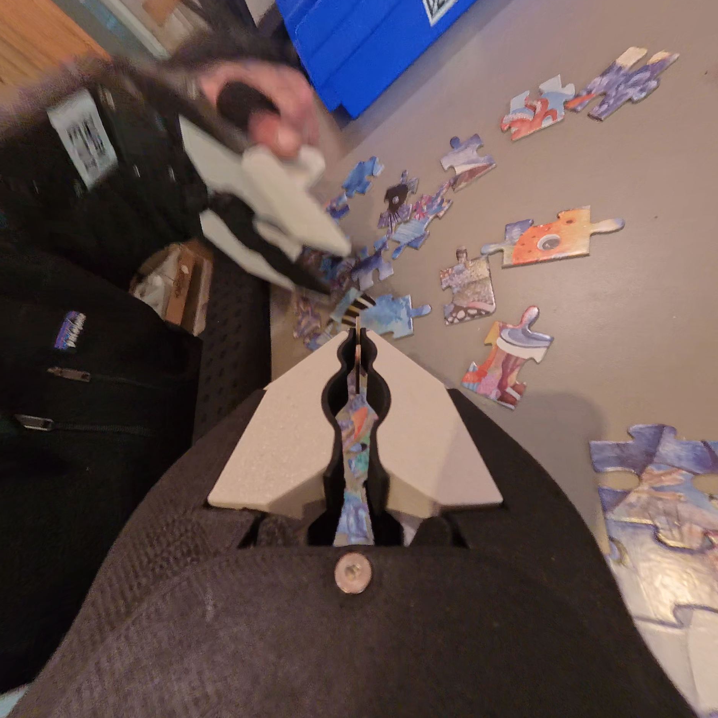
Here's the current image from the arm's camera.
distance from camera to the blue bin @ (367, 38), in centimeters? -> about 32.5 centimeters
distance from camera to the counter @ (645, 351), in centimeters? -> about 14.9 centimeters
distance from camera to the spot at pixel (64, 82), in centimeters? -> about 15.7 centimeters
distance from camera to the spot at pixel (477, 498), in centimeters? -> about 6.5 centimeters
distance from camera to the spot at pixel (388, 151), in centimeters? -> about 32.3 centimeters
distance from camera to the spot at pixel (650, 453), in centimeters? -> about 13.5 centimeters
